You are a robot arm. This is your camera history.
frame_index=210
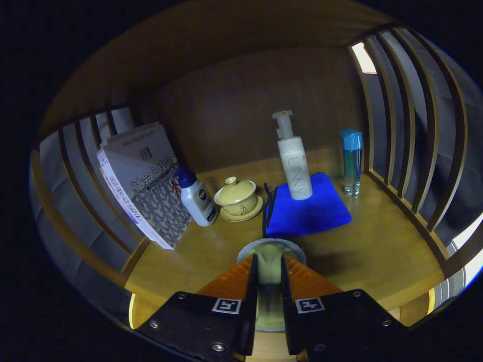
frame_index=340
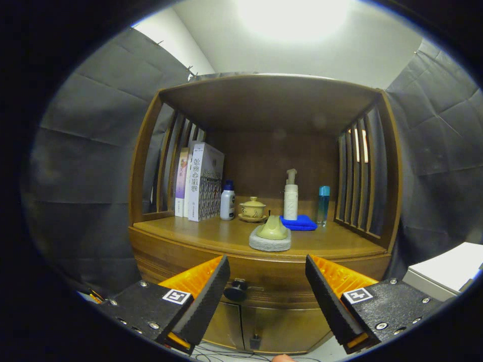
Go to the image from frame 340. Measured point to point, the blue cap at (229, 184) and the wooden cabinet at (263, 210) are 5.4 inches apart.
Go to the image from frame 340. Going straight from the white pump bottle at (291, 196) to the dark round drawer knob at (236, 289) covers 14.5 inches.
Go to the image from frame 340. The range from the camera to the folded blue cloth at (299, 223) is 15.9 inches.
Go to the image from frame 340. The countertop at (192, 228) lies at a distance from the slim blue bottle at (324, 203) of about 15.3 inches.
